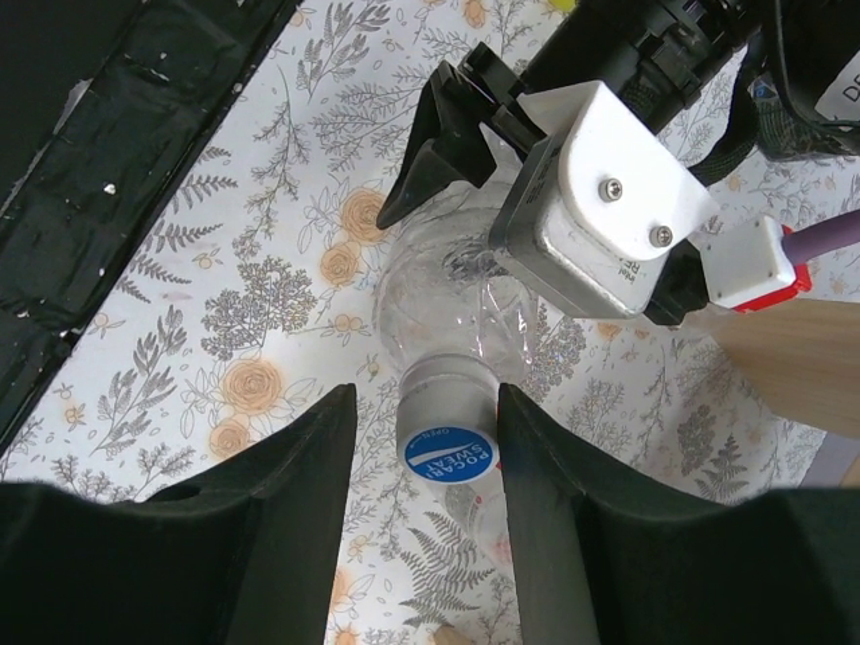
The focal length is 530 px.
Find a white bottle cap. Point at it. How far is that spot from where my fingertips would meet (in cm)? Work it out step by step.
Where the fingertips would meet: at (425, 396), depth ≈ 14.9 cm
White bottle cap: at (449, 390), depth ≈ 14.8 cm
Ahead = object depth − fingertip depth = 14.8 − 14.9 = -0.1 cm
Right of the fingertips ≈ 0.7 cm
Down from the fingertips ≈ -0.2 cm
Straight-line distance = √(ahead² + right² + down²) = √((-0.1)² + 0.7² + (-0.2)²) = 0.7 cm
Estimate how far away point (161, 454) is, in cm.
35.8
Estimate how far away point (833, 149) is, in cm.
45.8
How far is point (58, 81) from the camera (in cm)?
30.8
